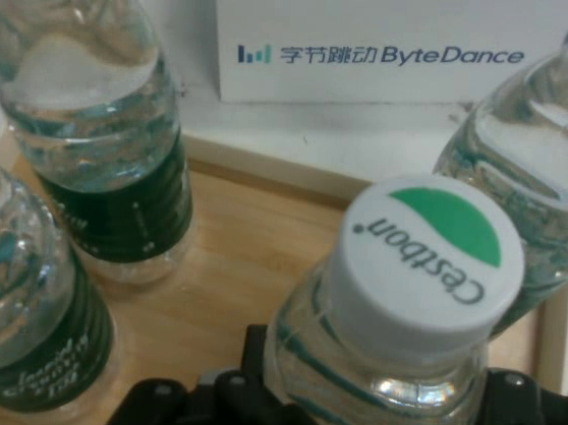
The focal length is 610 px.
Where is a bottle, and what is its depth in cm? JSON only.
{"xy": [82, 81], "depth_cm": 18.1}
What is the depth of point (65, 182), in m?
0.208
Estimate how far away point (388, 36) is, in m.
0.308
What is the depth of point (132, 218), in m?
0.234
